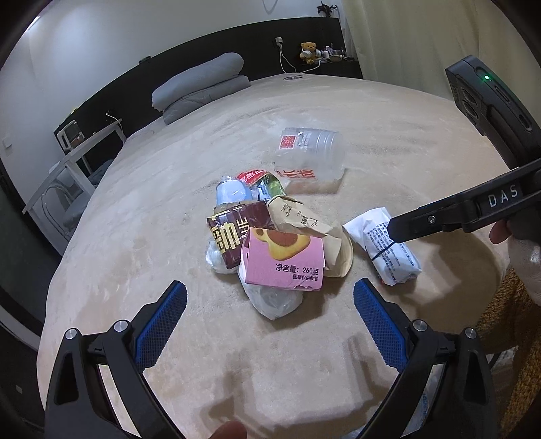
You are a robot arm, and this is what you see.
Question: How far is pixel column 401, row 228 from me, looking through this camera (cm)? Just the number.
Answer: 12.5

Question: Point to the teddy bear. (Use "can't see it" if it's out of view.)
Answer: column 308, row 51

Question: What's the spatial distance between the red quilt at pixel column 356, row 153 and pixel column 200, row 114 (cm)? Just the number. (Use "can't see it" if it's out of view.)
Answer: can't see it

